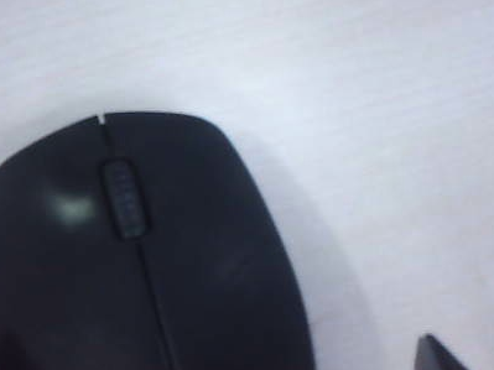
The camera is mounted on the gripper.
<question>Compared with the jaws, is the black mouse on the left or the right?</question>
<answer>left</answer>
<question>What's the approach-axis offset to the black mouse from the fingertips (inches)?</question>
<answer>0.7</answer>
